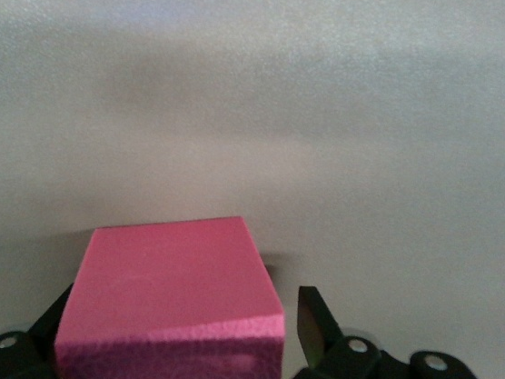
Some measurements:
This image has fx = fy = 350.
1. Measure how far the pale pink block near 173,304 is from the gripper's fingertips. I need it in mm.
70 mm.
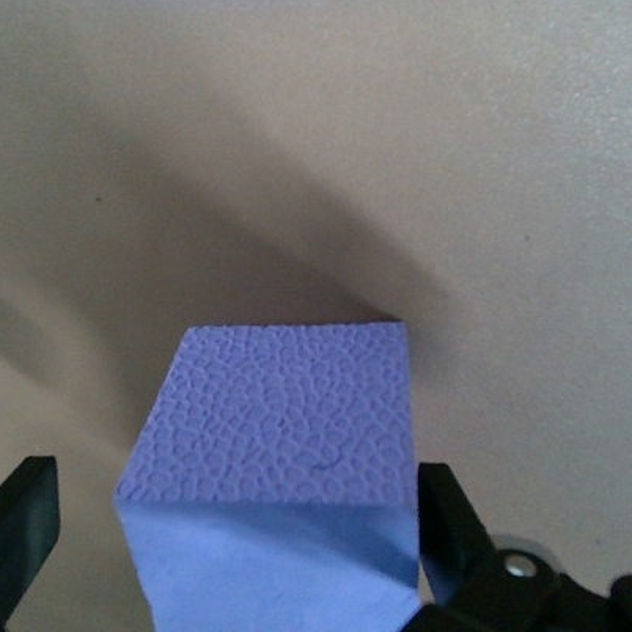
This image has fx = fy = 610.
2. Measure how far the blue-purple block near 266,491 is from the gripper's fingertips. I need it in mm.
54 mm.
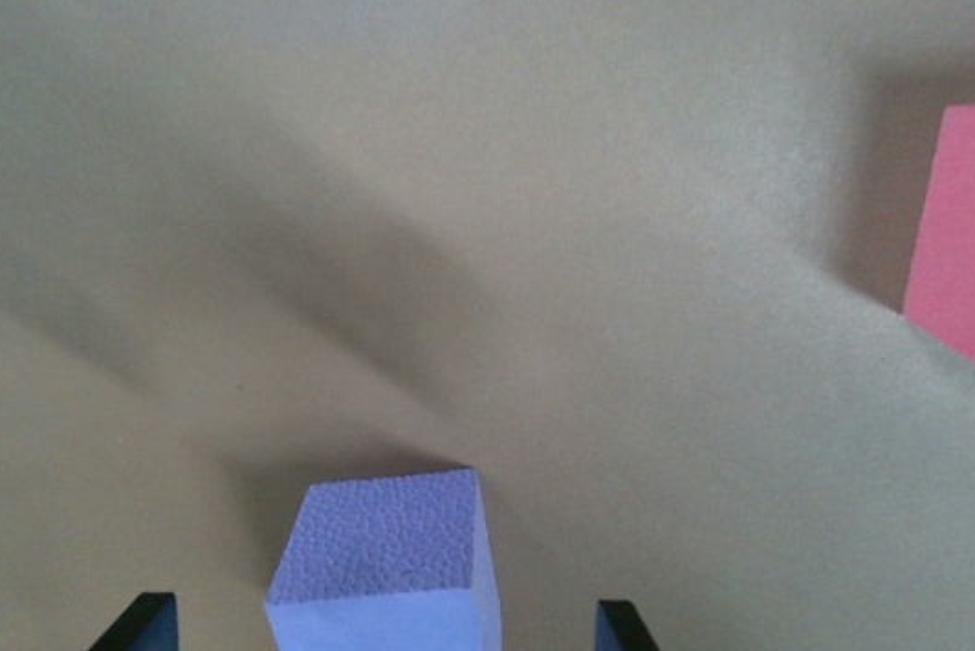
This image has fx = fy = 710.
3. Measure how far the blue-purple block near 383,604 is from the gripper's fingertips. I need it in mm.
32 mm.
